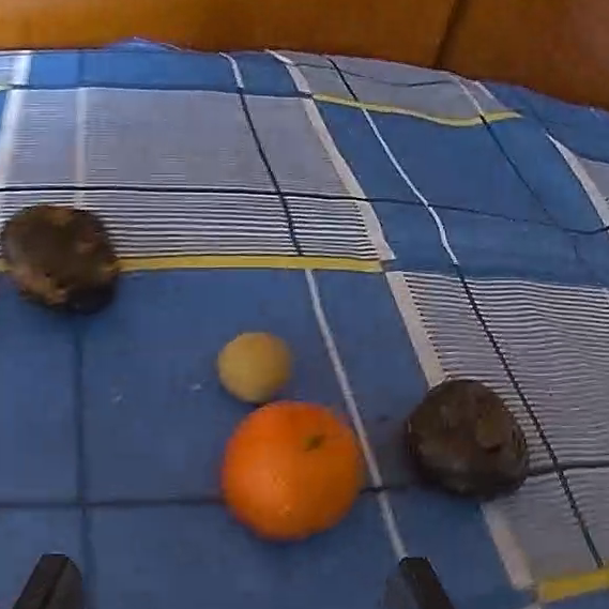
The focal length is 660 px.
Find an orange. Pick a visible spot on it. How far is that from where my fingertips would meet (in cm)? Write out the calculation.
Where the fingertips would meet: pixel (229, 566), depth ≈ 13.1 cm
Orange: pixel (292, 477), depth ≈ 17.6 cm
Forward = object depth − fingertip depth = 17.6 − 13.1 = 4.5 cm
Right of the fingertips ≈ 1.7 cm
Down from the fingertips ≈ -1.2 cm
Distance = √(forward² + right² + down²) = √(4.5² + 1.7² + (-1.2)²) = 5.0 cm
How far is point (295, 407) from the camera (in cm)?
18.9
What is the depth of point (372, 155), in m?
0.347
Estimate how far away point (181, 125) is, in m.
0.334
